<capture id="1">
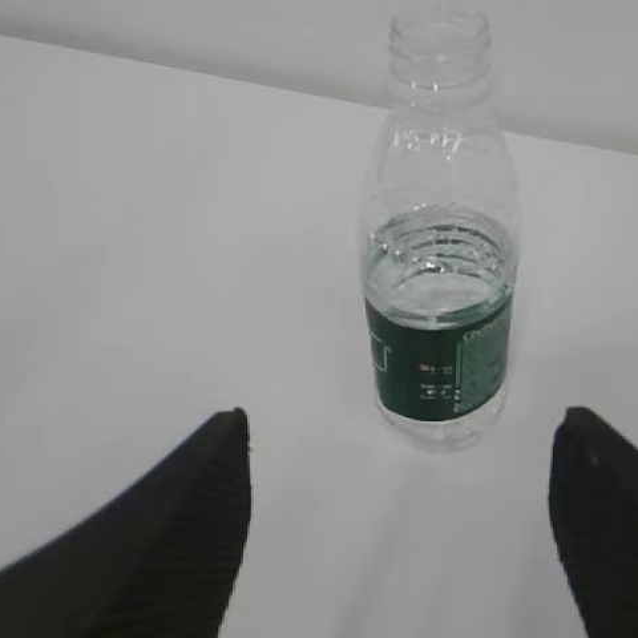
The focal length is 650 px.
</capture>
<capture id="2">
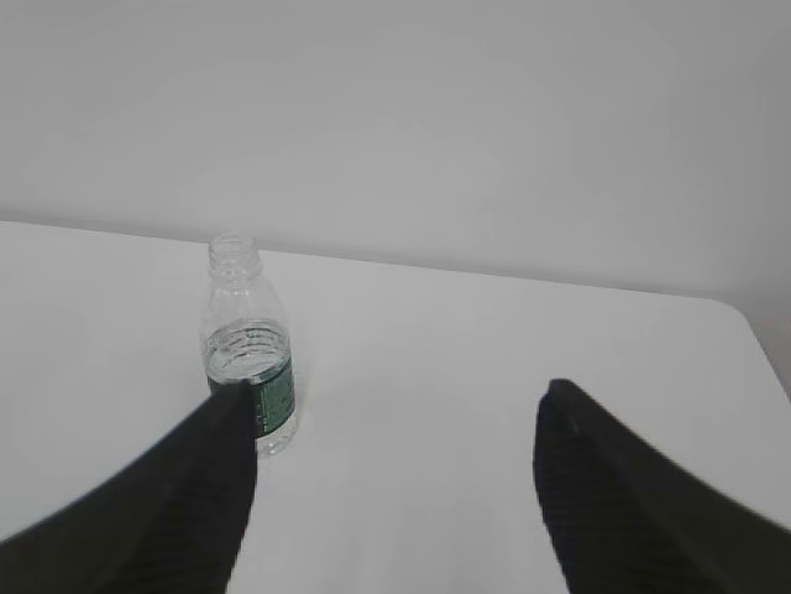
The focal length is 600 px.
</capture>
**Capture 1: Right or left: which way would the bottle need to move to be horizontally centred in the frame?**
left

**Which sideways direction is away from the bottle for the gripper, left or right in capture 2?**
right

